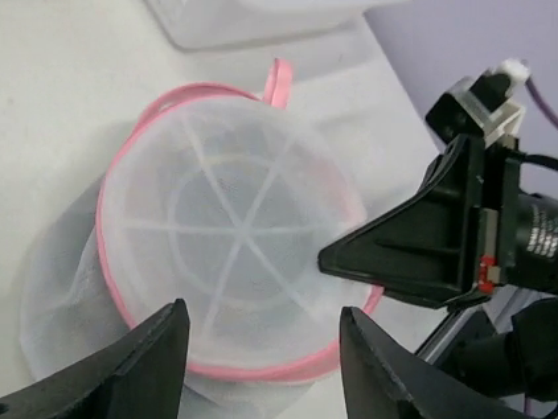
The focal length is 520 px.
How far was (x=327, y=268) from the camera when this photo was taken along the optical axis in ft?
0.945

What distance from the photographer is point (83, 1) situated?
419 mm

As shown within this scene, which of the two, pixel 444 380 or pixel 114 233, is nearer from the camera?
pixel 444 380

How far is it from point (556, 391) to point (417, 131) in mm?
392

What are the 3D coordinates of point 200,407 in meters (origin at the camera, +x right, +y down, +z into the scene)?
(-0.052, 0.131, 0.333)

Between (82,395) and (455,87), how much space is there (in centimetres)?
32.9

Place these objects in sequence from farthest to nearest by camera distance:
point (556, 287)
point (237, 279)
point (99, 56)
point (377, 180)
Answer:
1. point (377, 180)
2. point (99, 56)
3. point (556, 287)
4. point (237, 279)

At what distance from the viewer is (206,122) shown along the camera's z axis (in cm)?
28.3

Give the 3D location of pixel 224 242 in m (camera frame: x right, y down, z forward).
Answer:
(-0.029, 0.018, 0.270)

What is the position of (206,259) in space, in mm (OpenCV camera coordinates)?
(-37, 26, 263)

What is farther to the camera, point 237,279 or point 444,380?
point 237,279

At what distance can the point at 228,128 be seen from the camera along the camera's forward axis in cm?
28.9

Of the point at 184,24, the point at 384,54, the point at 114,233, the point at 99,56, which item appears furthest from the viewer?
the point at 384,54

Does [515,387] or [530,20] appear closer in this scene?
[515,387]

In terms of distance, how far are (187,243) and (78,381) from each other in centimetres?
17.5

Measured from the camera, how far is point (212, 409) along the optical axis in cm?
33.8

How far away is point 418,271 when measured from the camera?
0.291 meters

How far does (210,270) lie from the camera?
0.262 metres

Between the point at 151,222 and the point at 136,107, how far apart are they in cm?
18.3

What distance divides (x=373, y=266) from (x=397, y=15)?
0.588 metres

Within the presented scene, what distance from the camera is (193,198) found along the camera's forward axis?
27.0 cm

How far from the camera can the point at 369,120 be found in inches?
25.34

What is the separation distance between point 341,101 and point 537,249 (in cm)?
36.7
